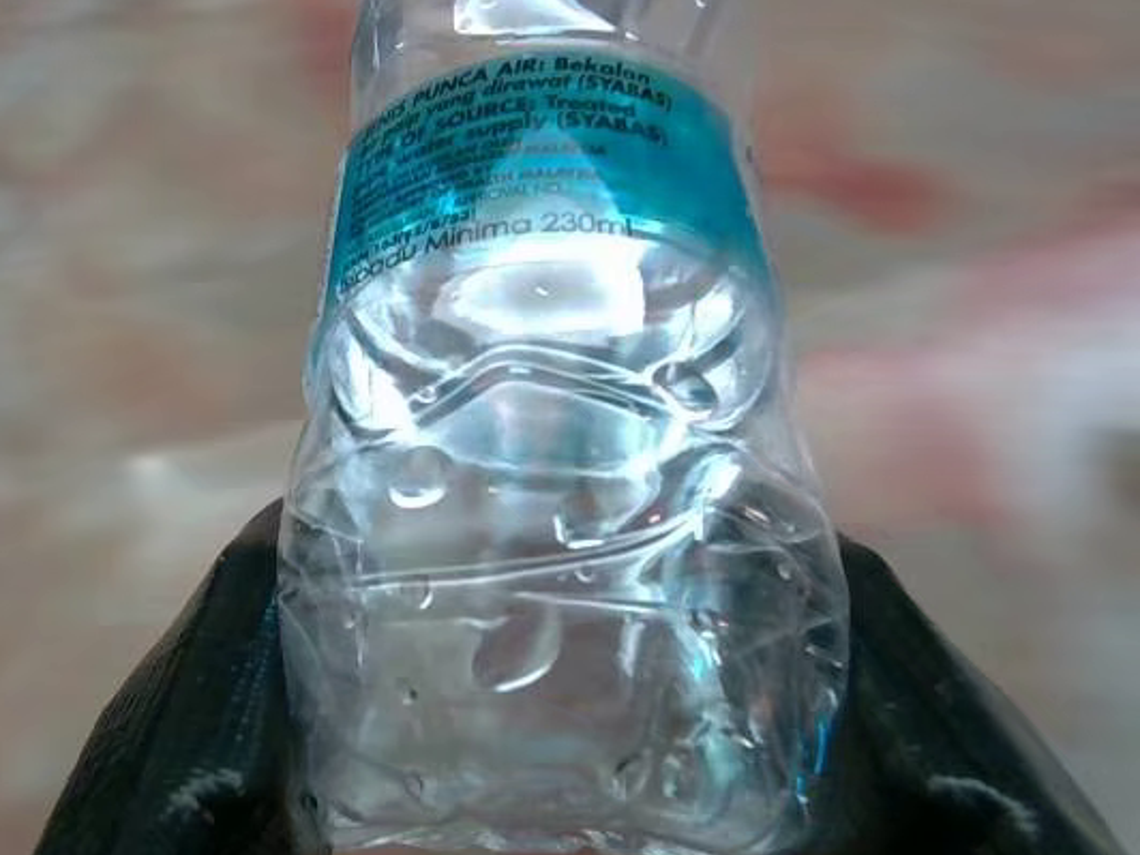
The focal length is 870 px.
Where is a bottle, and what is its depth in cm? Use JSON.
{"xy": [566, 605], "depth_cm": 6.8}
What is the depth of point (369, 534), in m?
0.073
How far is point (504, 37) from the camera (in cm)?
9.6
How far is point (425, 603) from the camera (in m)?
0.069
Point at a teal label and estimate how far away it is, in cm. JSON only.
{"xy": [547, 142], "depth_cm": 8.5}
